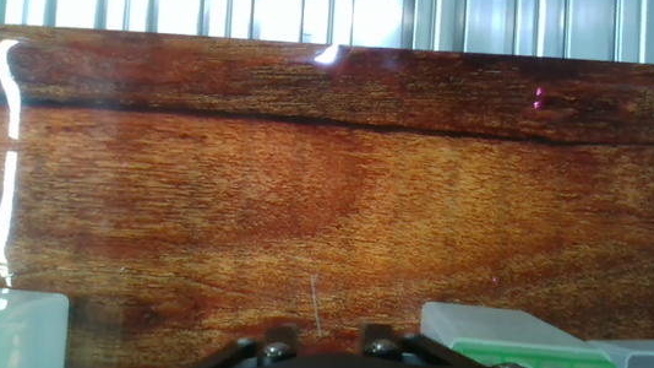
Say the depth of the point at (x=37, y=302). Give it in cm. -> 39.1
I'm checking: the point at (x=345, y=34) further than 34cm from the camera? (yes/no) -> yes
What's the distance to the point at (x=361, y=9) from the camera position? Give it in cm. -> 43.2
